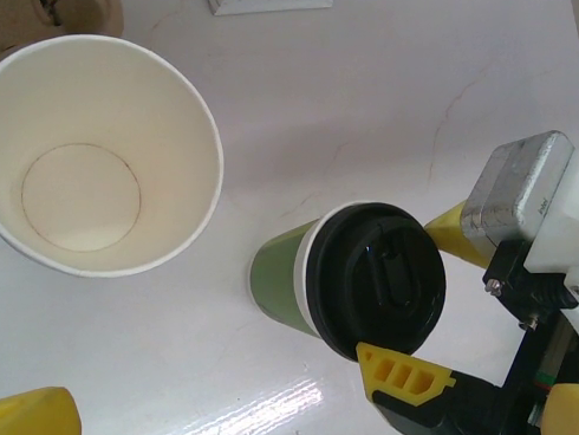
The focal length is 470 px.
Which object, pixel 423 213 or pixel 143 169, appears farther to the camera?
pixel 423 213

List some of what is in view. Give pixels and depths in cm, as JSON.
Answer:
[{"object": "lidless cream-lined cup", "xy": [89, 155], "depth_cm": 26.3}]

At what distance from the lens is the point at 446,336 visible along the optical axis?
423 mm

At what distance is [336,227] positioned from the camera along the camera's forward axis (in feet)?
0.792

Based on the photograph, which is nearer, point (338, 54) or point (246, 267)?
point (246, 267)

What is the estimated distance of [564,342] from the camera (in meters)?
0.163

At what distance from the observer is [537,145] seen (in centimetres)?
14.7

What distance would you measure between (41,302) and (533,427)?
0.264 meters

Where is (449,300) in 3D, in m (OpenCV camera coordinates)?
(0.151, 0.079, 0.431)

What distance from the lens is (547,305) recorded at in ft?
0.421

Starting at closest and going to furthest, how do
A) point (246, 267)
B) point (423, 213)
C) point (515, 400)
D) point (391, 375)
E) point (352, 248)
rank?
point (515, 400)
point (391, 375)
point (352, 248)
point (246, 267)
point (423, 213)

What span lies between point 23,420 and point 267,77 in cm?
32.7

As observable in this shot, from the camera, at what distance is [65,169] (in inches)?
10.16

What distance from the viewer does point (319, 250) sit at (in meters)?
0.240

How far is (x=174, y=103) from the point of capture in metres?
0.191

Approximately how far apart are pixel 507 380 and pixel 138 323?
8.85 inches

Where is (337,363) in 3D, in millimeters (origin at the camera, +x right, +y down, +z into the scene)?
(38, 117, 366)

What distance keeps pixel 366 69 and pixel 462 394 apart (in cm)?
31.8
